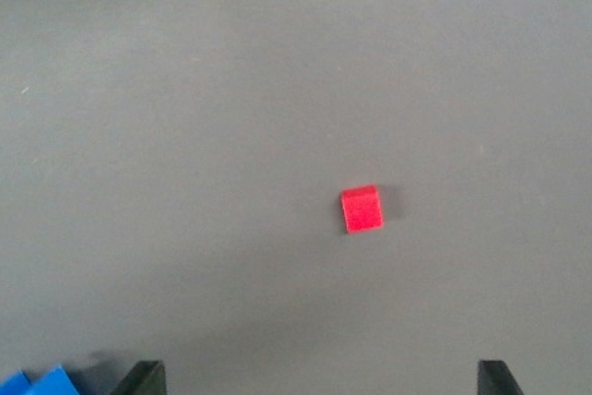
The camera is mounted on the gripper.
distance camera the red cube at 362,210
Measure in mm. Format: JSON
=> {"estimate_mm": 526}
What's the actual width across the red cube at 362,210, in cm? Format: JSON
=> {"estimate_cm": 3.7}
